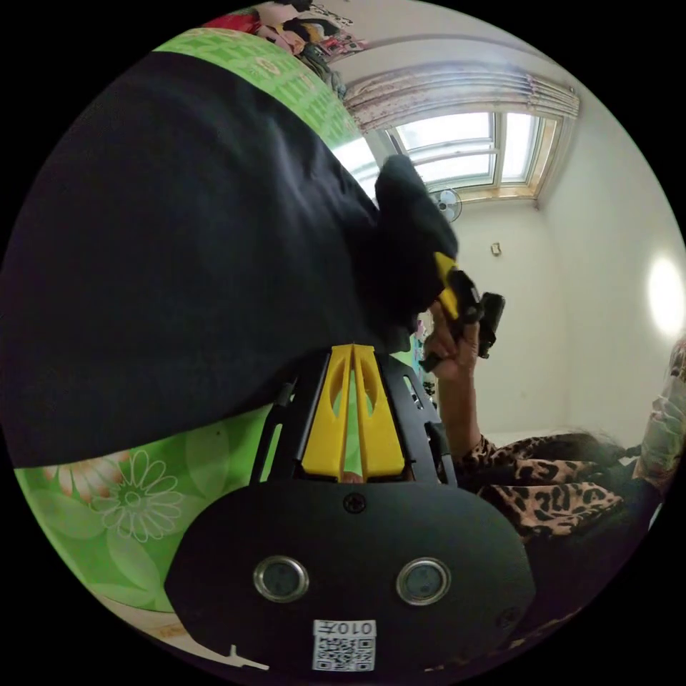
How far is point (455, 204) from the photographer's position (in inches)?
74.66

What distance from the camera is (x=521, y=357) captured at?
2.32 m

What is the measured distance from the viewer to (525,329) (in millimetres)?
2239

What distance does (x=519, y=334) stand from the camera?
90.29 inches

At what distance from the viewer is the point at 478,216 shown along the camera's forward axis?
2.30 meters
